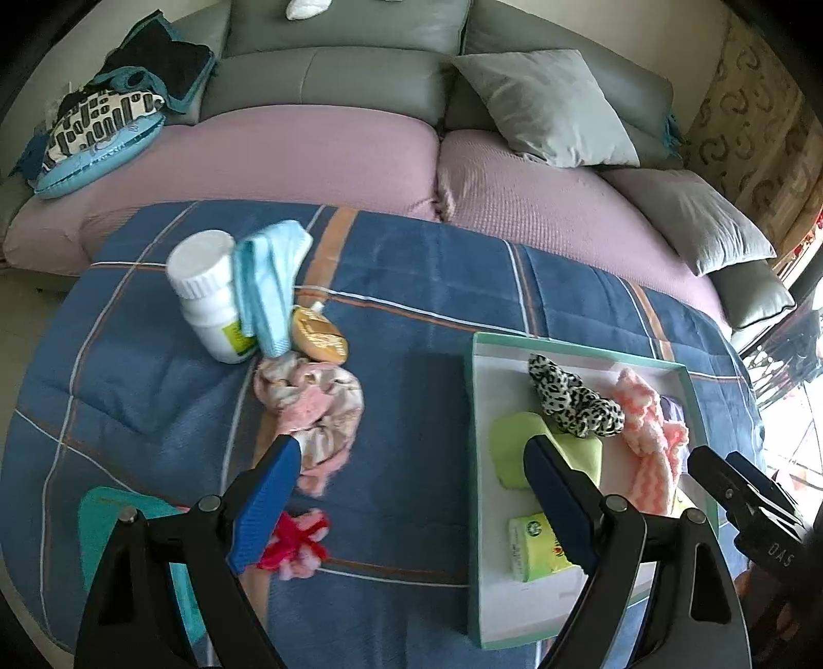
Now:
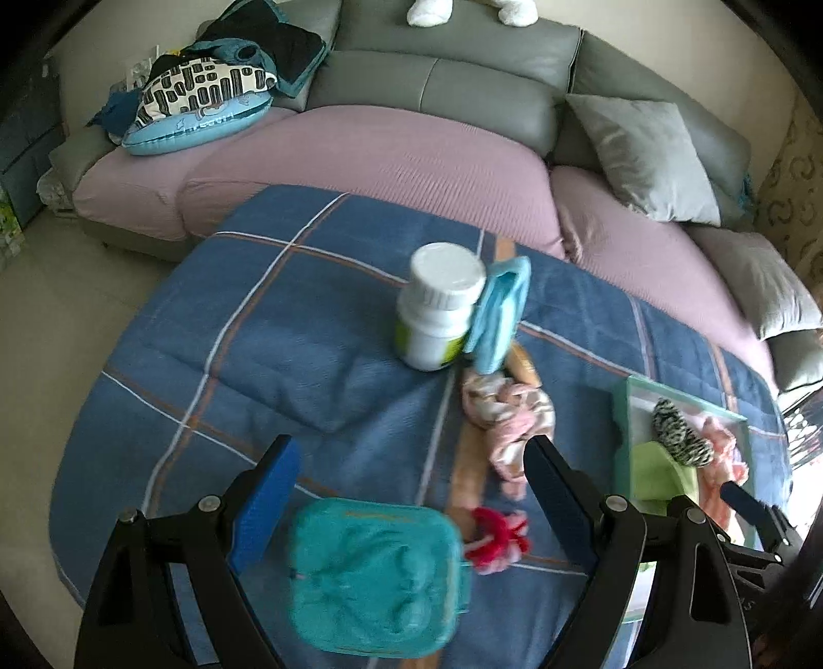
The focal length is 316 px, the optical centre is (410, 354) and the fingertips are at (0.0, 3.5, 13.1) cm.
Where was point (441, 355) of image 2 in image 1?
[229, 344]
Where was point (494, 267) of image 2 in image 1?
[242, 241]
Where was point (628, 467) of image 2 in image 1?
[474, 449]
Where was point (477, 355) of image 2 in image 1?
[259, 338]
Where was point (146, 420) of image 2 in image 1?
[39, 444]
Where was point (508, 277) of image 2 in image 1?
[250, 248]
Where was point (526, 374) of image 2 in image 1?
[317, 350]
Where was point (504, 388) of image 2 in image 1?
[296, 370]
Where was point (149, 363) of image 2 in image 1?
[37, 394]
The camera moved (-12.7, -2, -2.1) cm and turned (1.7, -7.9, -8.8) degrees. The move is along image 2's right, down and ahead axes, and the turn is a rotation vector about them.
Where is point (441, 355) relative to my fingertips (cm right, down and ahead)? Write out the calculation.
Match in image 1: (229, 344)
Lens distortion: too large to triangulate
Estimated depth ≈ 24.4 cm
Right of the camera = (x − centre x) × depth / focal length = (441 − 410) × 24.4 / 316 = 2.4 cm
Down from the camera = (y − centre y) × depth / focal length = (355 − 354) × 24.4 / 316 = 0.1 cm
From the fingertips = (right, down, depth) − fingertips = (2.4, 0.1, 24.4) − (0.0, 3.5, 13.1) = (2.4, -3.4, 11.3) cm
Would closing now pinch that exact spot? no
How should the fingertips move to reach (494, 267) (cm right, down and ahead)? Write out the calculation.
Match in image 1: (242, 241)
Lens distortion: too large to triangulate
Estimated depth ≈ 20.6 cm
Right of the camera ≈ 5.8 cm
Down from the camera ≈ -5.9 cm
From the fingertips = (right, down, depth) − fingertips = (5.8, -5.9, 20.6) − (0.0, 3.5, 13.1) = (5.8, -9.4, 7.5) cm
Would closing now pinch that exact spot? no
